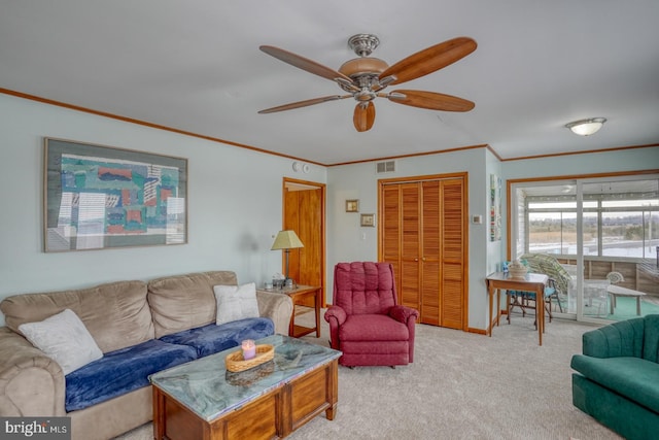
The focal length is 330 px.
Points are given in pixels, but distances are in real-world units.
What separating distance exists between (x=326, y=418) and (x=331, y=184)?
3832mm

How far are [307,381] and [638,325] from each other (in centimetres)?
261

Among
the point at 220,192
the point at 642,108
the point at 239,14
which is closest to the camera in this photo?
the point at 239,14

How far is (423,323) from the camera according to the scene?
4695 millimetres

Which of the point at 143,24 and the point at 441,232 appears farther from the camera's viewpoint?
the point at 441,232

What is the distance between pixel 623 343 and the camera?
100 inches

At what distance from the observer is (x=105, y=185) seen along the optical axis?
299 centimetres

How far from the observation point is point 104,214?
9.78 ft

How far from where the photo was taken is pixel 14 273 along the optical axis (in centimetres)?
255

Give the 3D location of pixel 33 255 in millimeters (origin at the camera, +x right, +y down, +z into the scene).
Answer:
(-2365, 280, 2631)

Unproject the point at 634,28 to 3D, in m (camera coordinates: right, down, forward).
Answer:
(1.61, -1.01, 1.73)

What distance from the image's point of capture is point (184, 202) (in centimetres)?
361

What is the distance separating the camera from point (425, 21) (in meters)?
1.67

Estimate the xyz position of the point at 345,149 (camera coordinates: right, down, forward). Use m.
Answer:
(0.22, -0.96, 4.52)

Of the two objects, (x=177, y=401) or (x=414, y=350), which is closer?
(x=177, y=401)

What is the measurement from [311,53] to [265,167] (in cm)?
272

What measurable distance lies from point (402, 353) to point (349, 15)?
2809 mm

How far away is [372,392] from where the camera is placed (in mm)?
2777

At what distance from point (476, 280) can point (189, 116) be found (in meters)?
3.89

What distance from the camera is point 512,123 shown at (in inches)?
132

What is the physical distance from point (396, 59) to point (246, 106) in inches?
55.1

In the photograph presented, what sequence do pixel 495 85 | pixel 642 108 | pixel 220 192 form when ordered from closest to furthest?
1. pixel 495 85
2. pixel 642 108
3. pixel 220 192
